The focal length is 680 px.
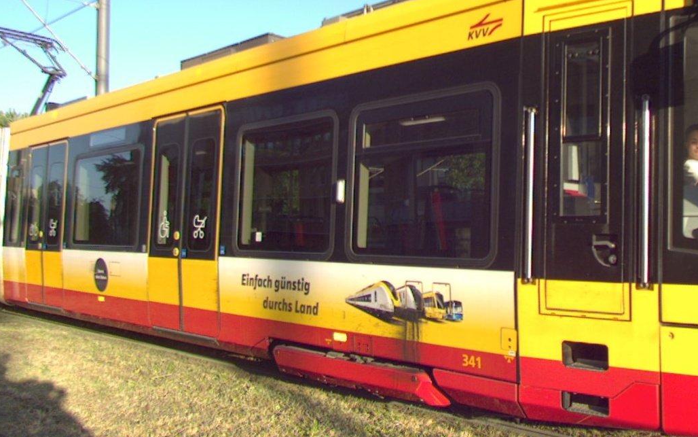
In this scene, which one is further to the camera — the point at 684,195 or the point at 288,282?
the point at 288,282

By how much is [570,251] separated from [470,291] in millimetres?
782

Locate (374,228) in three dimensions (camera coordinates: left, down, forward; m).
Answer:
(-0.36, 0.12, 8.91)

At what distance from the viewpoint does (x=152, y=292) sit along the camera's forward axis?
816 centimetres

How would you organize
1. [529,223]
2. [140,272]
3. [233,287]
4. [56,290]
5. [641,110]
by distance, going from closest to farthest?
[641,110] < [529,223] < [233,287] < [140,272] < [56,290]

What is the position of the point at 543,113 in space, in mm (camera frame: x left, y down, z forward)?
(-1433, -749, 4840)

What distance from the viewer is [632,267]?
3901 mm

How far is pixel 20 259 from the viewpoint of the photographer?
446 inches

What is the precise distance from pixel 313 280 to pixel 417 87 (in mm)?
1896

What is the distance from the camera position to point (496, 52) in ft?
14.7

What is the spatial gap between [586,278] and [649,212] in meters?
0.56

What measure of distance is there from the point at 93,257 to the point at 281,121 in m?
4.30

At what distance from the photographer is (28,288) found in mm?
11175

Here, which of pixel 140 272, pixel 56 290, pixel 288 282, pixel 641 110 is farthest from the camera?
pixel 56 290

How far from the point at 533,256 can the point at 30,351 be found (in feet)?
22.2

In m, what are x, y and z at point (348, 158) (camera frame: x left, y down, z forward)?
(-0.01, -0.48, 5.64)

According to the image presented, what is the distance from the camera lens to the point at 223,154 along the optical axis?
7141 mm

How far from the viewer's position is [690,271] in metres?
3.70

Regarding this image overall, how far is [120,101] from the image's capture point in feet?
29.4

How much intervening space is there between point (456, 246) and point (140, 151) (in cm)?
507

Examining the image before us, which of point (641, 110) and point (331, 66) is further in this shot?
point (331, 66)

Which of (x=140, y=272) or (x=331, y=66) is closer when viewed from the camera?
(x=331, y=66)

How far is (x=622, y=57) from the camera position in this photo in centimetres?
394
